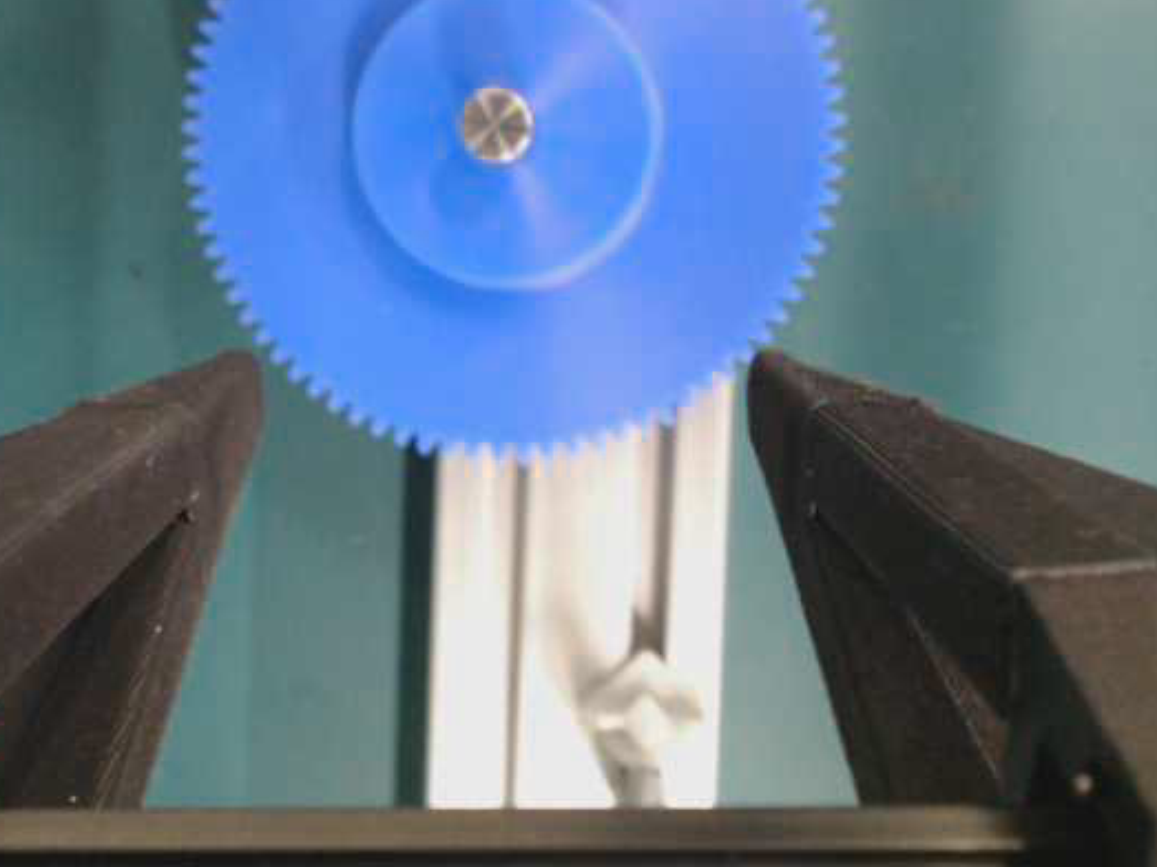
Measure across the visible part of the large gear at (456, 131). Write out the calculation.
Real size ≈ 12.4 cm
Endpoints: (194, 114), (832, 157)
Apparent size = sqrt((832 - 194)^2 + (157 - 114)^2) = 639 px
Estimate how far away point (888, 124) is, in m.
0.317
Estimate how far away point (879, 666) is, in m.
0.131
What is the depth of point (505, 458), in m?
0.299
